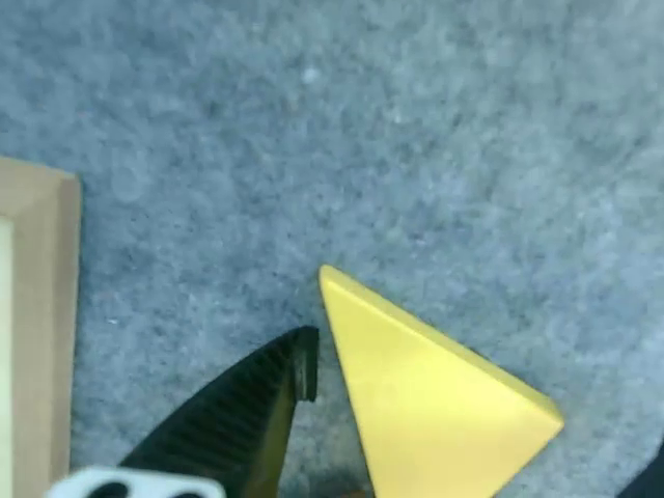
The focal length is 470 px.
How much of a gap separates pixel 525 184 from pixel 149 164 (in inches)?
3.19

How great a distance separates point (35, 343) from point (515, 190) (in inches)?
4.42

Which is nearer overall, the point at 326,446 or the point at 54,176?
the point at 54,176

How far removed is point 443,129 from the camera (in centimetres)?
9.7

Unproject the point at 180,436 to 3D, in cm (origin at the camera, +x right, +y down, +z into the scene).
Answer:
(-2.9, 3.3, 8.3)

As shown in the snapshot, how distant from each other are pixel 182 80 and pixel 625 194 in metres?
0.096

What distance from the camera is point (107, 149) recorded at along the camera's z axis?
0.101 meters

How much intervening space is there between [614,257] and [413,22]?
0.067 meters

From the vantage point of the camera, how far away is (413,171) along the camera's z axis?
100 millimetres

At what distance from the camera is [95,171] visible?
0.102 m

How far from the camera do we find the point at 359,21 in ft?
0.299

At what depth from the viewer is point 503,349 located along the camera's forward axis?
0.114 m

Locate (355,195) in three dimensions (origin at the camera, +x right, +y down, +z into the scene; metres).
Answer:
(0.003, -0.012, 0.102)

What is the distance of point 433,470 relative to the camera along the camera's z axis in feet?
0.384

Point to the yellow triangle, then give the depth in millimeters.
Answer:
(419, 390), 108 millimeters

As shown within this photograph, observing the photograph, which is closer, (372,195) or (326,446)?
(372,195)

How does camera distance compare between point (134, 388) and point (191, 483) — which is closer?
point (191, 483)

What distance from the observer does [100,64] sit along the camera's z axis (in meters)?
0.095
